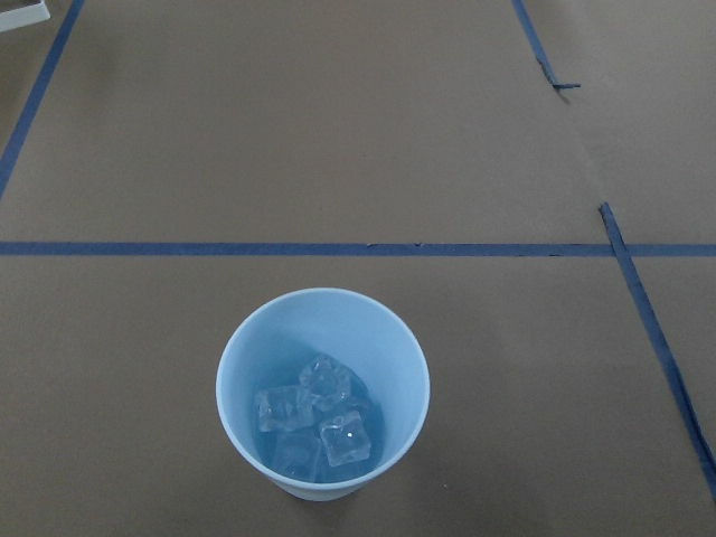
To grasp the ice located at (347, 442), the gripper must open about 1.9 centimeters.
The 3D distance between the ice located at (347, 442) and the blue cup located at (341, 323) comes to 5.4 centimeters.
